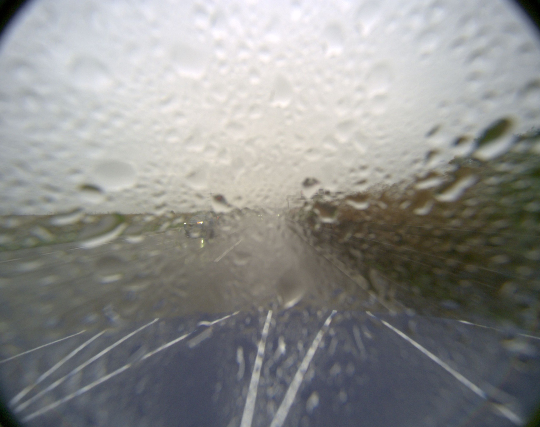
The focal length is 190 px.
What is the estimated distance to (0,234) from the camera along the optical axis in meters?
12.4

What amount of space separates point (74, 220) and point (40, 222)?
275 centimetres

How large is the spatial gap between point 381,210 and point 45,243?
65.5 ft

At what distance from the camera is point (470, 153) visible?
25.9m

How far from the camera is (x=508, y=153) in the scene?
21.1 meters

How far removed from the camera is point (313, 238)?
11342mm

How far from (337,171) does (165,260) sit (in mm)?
59413

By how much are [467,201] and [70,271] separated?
10554mm

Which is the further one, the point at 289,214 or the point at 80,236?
the point at 289,214

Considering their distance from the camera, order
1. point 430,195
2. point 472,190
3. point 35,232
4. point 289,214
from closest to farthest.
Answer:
point 472,190
point 430,195
point 35,232
point 289,214

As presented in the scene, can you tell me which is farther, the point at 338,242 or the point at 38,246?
the point at 38,246

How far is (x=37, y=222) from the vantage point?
16.3 metres

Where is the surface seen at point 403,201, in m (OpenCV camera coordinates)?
(3.68, -0.41, 5.29)

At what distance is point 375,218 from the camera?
589 cm

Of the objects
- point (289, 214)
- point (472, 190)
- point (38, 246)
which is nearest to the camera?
point (472, 190)

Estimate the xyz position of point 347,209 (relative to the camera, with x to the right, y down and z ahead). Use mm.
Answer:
(3165, -264, 7837)

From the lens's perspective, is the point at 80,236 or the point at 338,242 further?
the point at 80,236

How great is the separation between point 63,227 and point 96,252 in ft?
38.8

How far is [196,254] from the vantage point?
808cm

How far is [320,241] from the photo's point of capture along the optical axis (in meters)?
9.90

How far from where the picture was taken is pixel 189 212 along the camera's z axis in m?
45.8

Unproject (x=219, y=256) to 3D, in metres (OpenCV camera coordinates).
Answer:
(-2.07, 1.64, 7.60)

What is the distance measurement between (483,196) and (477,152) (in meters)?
33.5
